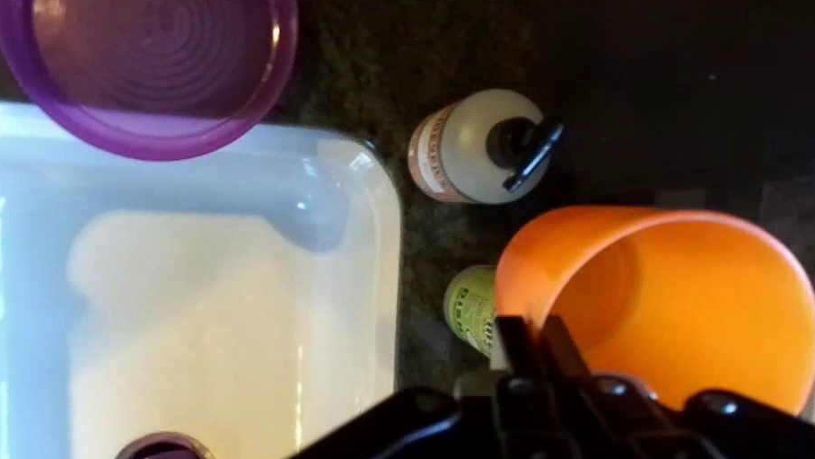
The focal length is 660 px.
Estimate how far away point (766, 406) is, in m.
0.120
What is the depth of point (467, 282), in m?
0.482
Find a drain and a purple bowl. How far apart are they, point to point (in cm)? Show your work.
Drain: at (162, 442), depth ≈ 70.1 cm
Purple bowl: at (150, 47), depth ≈ 44.5 cm
Difference across the image ≈ 33.7 cm
Depth difference = 70.1 − 44.5 = 25.6 cm
Total distance = √(difference across the image² + depth difference²) = √(33.7² + 25.6²) = 42.3 cm
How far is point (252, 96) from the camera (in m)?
0.459
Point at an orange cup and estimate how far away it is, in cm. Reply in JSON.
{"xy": [673, 286], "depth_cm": 21.7}
